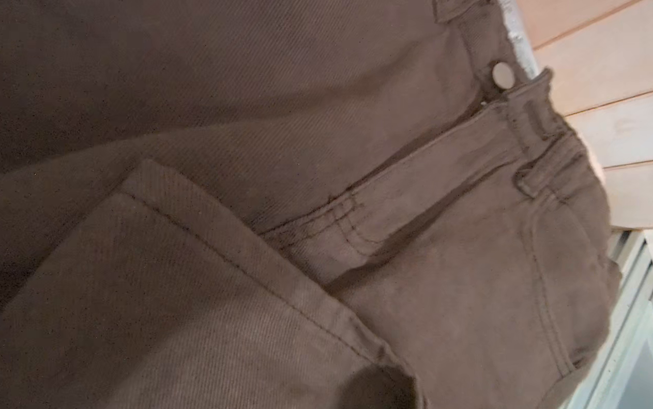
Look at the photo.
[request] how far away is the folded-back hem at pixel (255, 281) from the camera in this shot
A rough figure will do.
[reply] About 14 centimeters.
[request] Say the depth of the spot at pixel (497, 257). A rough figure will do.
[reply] I'd say 18 centimeters.
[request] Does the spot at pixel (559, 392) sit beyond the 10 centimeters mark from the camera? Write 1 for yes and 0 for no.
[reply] 1
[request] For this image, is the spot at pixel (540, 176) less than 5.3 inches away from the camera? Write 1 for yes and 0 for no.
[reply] 0
